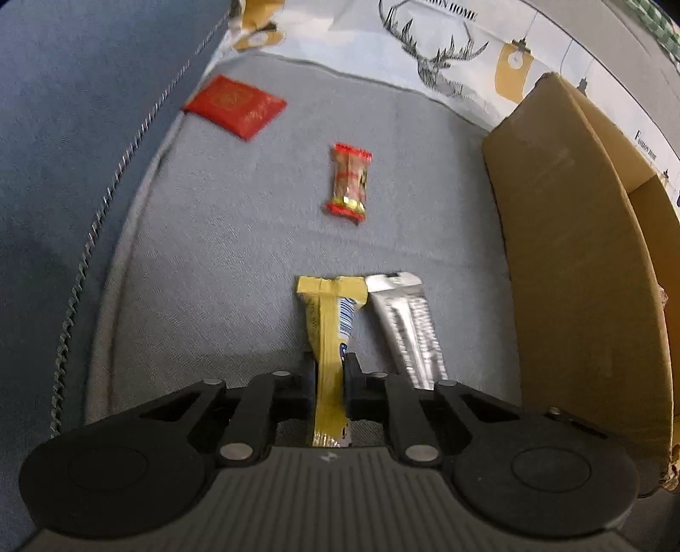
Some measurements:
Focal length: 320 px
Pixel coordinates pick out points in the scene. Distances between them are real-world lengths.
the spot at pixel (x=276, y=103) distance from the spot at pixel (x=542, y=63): 484 mm
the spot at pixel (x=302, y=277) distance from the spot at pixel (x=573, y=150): 234 mm
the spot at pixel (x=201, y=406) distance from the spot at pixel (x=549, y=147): 301 mm
